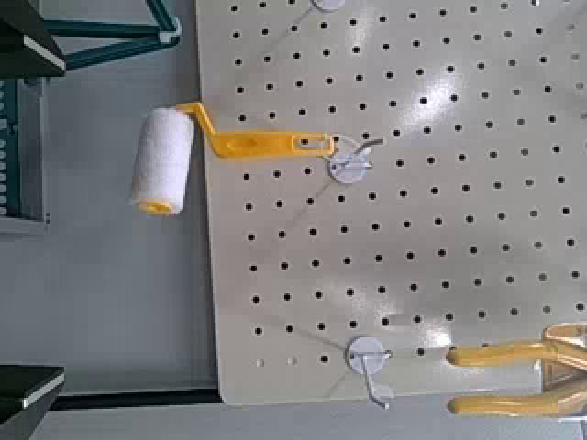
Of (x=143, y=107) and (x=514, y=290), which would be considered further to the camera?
(x=143, y=107)

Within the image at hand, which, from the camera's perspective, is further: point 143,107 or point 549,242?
point 143,107

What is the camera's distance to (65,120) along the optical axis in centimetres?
40.6

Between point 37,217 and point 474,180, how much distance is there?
371 millimetres

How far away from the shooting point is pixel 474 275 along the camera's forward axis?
0.37m

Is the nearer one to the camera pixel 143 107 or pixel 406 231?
pixel 406 231

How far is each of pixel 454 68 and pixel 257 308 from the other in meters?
0.29

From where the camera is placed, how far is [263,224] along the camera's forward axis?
371 mm

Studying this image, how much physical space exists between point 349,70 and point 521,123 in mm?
167

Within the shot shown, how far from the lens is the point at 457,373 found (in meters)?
0.36

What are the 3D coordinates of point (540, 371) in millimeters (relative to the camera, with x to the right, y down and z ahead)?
(218, 135, 369)

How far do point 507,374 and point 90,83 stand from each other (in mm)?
501

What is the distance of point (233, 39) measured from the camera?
1.277ft

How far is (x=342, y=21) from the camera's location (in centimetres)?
39.3

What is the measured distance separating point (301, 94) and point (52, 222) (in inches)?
11.36

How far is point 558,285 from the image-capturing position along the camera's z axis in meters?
0.37

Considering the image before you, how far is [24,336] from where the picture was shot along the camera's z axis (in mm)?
381

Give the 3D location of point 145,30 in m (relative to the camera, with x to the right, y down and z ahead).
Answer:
(-0.113, -0.145, 0.292)

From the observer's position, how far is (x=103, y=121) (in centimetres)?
40.7

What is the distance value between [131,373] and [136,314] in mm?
58

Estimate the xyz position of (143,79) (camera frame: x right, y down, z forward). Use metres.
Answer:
(-0.161, -0.151, 0.412)
